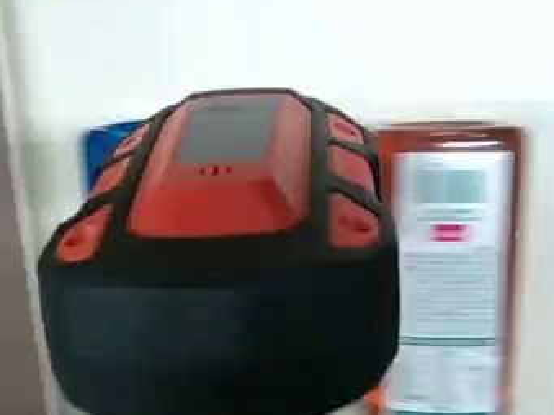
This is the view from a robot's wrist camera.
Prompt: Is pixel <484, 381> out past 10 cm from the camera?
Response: yes

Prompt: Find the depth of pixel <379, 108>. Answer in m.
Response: 0.281 m

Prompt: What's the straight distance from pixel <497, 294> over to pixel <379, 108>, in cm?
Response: 9.9 cm

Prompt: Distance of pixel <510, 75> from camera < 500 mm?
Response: yes

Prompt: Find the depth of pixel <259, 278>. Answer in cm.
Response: 8.0 cm

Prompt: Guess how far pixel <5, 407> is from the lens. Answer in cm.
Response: 33.3 cm

